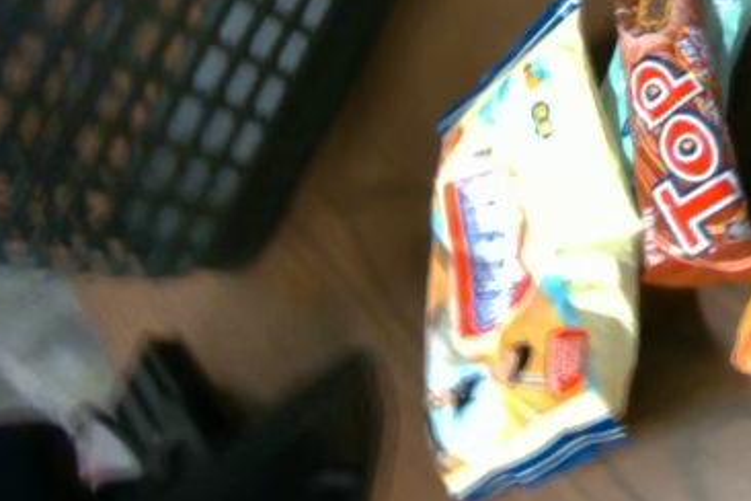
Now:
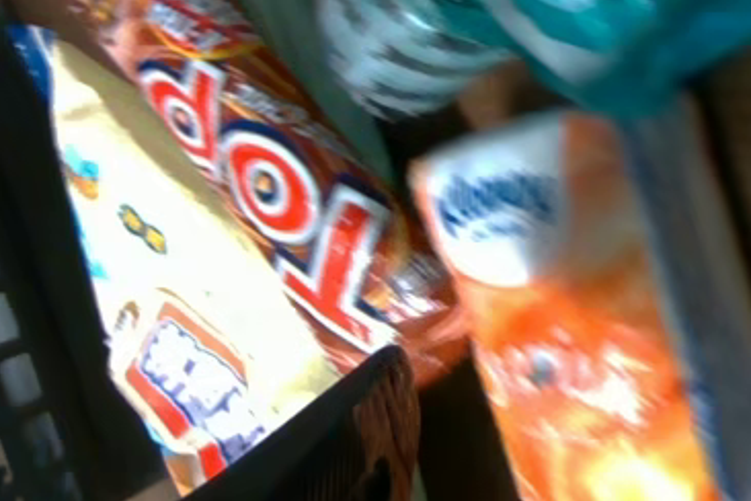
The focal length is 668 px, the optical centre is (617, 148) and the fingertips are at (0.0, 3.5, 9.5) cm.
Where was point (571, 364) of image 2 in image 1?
out of view
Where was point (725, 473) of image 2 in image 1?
out of view
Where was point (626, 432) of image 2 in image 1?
out of view
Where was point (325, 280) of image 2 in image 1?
[690, 204]
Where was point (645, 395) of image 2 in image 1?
out of view
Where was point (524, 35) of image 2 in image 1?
out of view
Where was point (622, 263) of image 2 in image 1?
out of view
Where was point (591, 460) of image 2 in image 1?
out of view
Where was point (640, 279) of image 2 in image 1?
out of view
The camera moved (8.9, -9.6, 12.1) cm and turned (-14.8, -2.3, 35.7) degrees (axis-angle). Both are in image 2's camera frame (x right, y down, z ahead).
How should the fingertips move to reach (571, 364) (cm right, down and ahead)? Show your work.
Same point in image 1: out of view, so can't triangulate
Depth ≈ 10.7 cm
Right of the camera = (x − centre x) × depth ÷ focal length = (571 − 617) × 10.7 ÷ 668 = -0.7 cm
Down from the camera = (y − centre y) × depth ÷ focal length = (364 − 148) × 10.7 ÷ 668 = 3.5 cm
From the fingertips = (right, down, depth) − fingertips = (-0.7, 3.5, 10.7) − (0.0, 3.5, 9.5) = (-0.7, 0.0, 1.2) cm
Would closing now pinch that exact spot? maybe
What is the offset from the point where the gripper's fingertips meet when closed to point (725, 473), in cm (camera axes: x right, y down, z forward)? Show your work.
Same point in image 1: out of view, so can't triangulate
Depth ≈ 10.0 cm
Right of the camera = (x − centre x) × depth ÷ focal length = (725 − 617) × 10.0 ÷ 668 = 1.6 cm
Down from the camera = (y − centre y) × depth ÷ focal length = (473 − 148) × 10.0 ÷ 668 = 4.9 cm
From the fingertips = (right, down, depth) − fingertips = (1.6, 4.9, 10.0) − (0.0, 3.5, 9.5) = (1.6, 1.4, 0.5) cm
Would closing now pinch that exact spot? maybe
